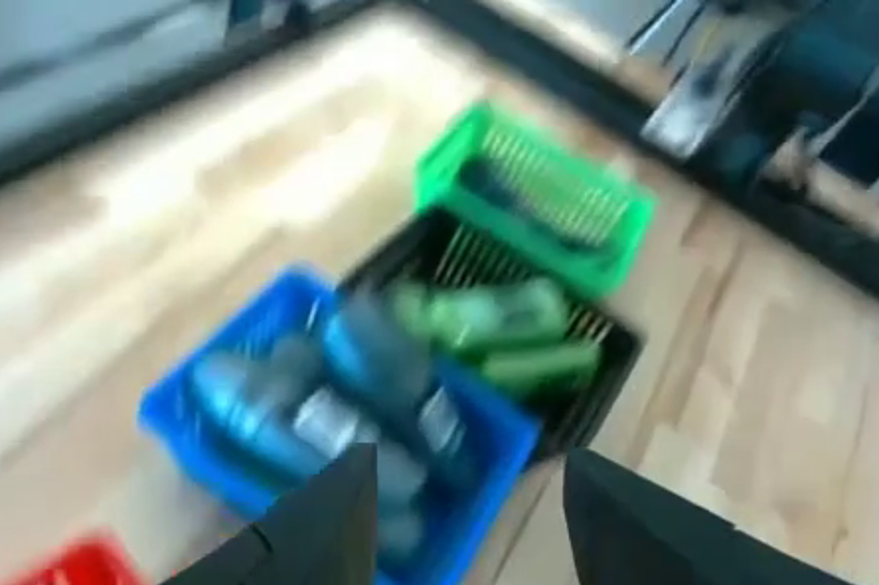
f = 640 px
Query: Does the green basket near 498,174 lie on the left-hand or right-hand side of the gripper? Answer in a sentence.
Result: To line up with the green basket near 498,174, the gripper must shift right.
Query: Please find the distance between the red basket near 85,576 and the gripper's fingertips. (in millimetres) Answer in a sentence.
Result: The gap between the jaw tips and the red basket near 85,576 is about 189 millimeters.
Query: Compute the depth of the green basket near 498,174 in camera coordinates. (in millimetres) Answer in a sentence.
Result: In this image, the depth of the green basket near 498,174 is roughly 479 millimeters.
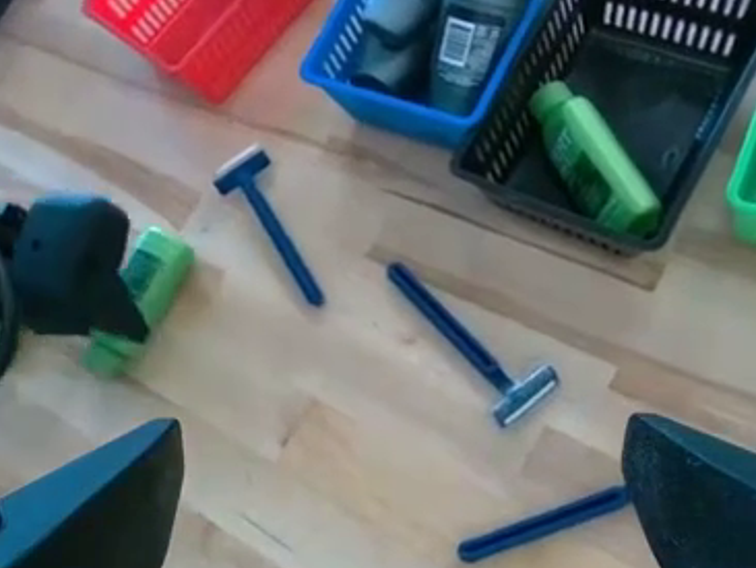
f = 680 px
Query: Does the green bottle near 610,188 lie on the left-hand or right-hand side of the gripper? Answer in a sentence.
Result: To line up with the green bottle near 610,188, the gripper must shift right.
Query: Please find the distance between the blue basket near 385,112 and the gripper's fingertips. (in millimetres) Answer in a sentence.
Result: The gap between the jaw tips and the blue basket is about 310 millimeters.
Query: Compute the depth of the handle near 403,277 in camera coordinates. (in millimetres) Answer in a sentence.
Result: In this image, the depth of the handle near 403,277 is roughly 386 millimeters.
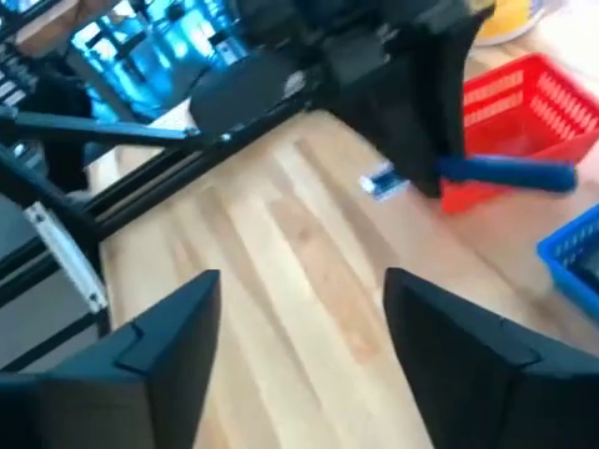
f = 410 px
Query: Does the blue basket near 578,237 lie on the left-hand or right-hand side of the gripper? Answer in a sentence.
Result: To line up with the blue basket near 578,237, the gripper must shift right.
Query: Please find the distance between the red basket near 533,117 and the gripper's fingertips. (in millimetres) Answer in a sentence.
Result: The gap between the jaw tips and the red basket near 533,117 is about 407 millimeters.
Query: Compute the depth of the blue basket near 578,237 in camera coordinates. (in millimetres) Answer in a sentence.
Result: In this image, the depth of the blue basket near 578,237 is roughly 294 millimeters.
